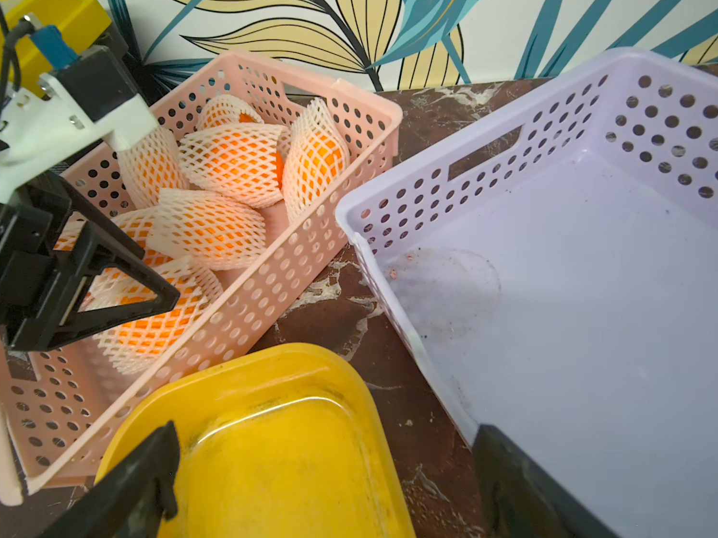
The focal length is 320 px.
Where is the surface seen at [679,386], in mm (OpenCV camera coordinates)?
(194, 66, 224)

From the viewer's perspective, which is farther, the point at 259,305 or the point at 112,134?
the point at 259,305

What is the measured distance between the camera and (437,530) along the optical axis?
20.2 cm

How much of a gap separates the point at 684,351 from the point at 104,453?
366 millimetres

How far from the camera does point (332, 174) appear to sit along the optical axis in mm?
275

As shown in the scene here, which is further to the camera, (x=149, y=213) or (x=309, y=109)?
(x=309, y=109)

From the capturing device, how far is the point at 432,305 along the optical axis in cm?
26.6

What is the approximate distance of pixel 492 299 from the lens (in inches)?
10.35

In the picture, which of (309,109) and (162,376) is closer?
(162,376)

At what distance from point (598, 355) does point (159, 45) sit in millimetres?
594

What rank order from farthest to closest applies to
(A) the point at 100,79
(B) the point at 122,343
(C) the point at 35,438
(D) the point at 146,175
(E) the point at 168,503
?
1. (D) the point at 146,175
2. (B) the point at 122,343
3. (C) the point at 35,438
4. (A) the point at 100,79
5. (E) the point at 168,503

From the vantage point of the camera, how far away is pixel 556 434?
0.715 ft

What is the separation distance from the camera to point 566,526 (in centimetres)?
6.7

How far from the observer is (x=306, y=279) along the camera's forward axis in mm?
279

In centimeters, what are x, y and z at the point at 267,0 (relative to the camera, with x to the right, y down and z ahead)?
(-11.1, -30.3, 37.0)

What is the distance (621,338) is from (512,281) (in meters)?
0.071

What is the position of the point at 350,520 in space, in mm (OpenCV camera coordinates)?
(-7, 144, 204)

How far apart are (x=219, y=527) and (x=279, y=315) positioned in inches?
5.50

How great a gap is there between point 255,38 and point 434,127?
0.858ft

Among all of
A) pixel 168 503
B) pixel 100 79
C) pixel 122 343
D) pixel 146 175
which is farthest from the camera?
pixel 146 175

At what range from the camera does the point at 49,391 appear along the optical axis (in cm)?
22.0

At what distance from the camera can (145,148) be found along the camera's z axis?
29.9cm

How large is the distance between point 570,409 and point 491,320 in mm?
67
